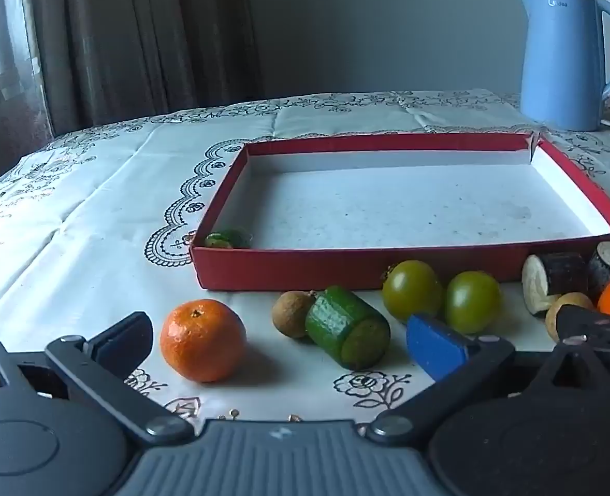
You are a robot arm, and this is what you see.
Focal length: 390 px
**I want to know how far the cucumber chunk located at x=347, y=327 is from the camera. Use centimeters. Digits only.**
17.9

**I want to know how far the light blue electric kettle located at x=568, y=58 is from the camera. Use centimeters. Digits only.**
43.3

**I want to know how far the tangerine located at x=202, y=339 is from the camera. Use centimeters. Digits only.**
17.3

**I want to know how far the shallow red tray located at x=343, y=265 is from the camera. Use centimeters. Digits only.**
22.5

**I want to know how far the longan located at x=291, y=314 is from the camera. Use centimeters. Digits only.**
20.0

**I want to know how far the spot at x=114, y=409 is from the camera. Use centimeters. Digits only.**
6.5

